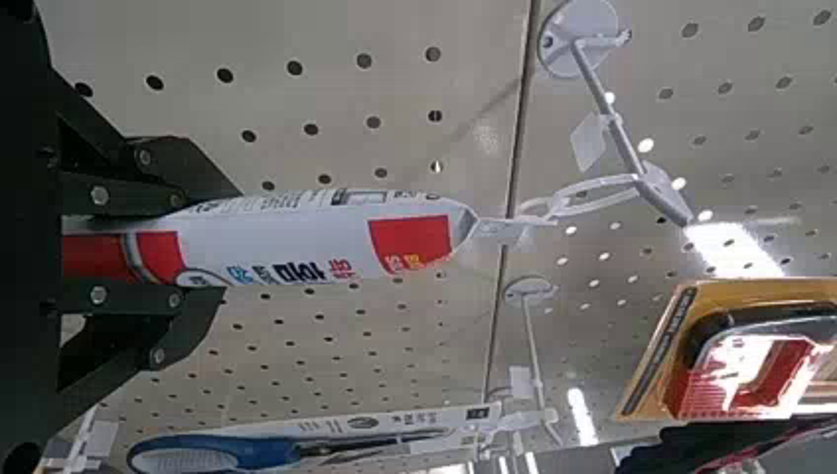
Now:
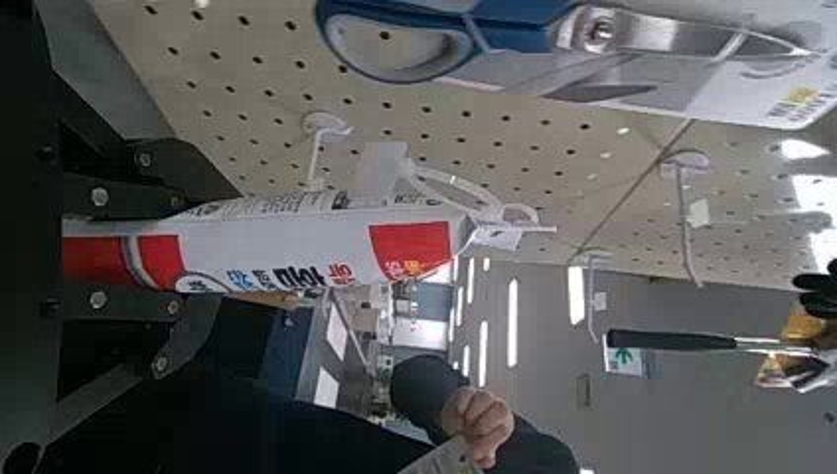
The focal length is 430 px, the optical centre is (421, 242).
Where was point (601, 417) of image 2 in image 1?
out of view
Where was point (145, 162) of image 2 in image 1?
on the gripper
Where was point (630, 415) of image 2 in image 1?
out of view
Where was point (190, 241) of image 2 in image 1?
moved
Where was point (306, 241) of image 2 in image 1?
moved
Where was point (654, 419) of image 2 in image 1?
out of view
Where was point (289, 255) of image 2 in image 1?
moved
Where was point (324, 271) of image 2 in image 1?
on the gripper
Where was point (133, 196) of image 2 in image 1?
on the gripper
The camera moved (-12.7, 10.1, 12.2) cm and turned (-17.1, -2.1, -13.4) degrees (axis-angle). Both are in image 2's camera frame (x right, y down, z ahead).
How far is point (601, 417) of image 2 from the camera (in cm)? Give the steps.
In image 1: out of view, so can't triangulate
Estimated depth ≈ 275.7 cm
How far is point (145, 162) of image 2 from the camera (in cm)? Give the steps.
In image 1: it moves with the camera, so can't triangulate
Estimated depth ≈ 10.4 cm
